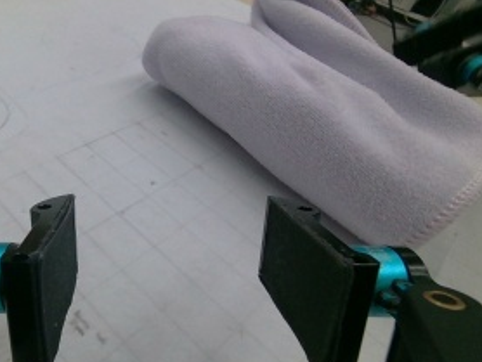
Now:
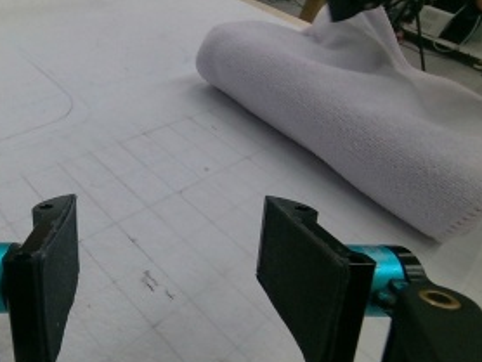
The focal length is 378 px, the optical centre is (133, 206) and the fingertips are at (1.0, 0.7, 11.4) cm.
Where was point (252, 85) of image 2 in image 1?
[201, 86]
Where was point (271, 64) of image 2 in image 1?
[220, 63]
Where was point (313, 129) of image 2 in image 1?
[265, 134]
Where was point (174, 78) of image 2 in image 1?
[124, 77]
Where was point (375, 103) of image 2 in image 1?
[340, 101]
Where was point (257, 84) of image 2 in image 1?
[207, 84]
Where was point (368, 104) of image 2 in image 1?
[332, 103]
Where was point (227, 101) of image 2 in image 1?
[178, 102]
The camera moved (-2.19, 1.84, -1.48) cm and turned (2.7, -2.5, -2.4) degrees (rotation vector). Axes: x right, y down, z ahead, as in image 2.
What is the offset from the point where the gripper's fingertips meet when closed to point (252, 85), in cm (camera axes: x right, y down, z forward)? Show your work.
Same point in image 1: (201, 86)
Lens distortion: small
Corrected for the turn = (201, 86) rotated by (-2.7, 2.5, 2.4) degrees = (222, 108)
Parallax in x = 222 − 252 = -30 px
Pixels from centre = 222 − 133 = 89 px
Depth = (focal length × move right − pixels from centre × move ahead) ÷ parallax = (378 × (-2.19) − 89 × (-1.48)) ÷ (-30) = (-827.82 − (-131.72)) ÷ (-30) = -696.1 ÷ (-30) = 23.2 cm
Right of the camera = (x − centre x) × depth ÷ focal length = (252 − 133) × 23.2 ÷ 378 = 7.3 cm
Down from the camera = (y − centre y) × depth ÷ focal length = (85 − 206) × 23.2 ÷ 378 = -7.4 cm
Offset = (right, down, depth) − fingertips = (7.3, -7.4, 23.2) − (1.0, 0.7, 11.4) = (6.3, -8.1, 11.8) cm
Would the fingertips close on that exact spot? no
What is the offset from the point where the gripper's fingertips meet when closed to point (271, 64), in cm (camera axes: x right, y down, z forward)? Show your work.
Same point in image 1: (220, 63)
Lens distortion: small
Corrected for the turn = (220, 63) rotated by (-2.7, 2.5, 2.4) degrees = (242, 86)
Parallax in x = 242 − 271 = -29 px
Pixels from centre = 242 − 133 = 109 px
Depth = (focal length × move right − pixels from centre × move ahead) ÷ parallax = (378 × (-2.19) − 109 × (-1.48)) ÷ (-29) = (-827.82 − (-161.32)) ÷ (-29) = -666.5 ÷ (-29) = 23.0 cm
Right of the camera = (x − centre x) × depth ÷ focal length = (271 − 133) × 23.0 ÷ 378 = 8.4 cm
Down from the camera = (y − centre y) × depth ÷ focal length = (64 − 206) × 23.0 ÷ 378 = -8.6 cm
Offset = (right, down, depth) − fingertips = (8.4, -8.6, 23.0) − (1.0, 0.7, 11.4) = (7.4, -9.3, 11.6) cm
Would the fingertips close on that exact spot? no
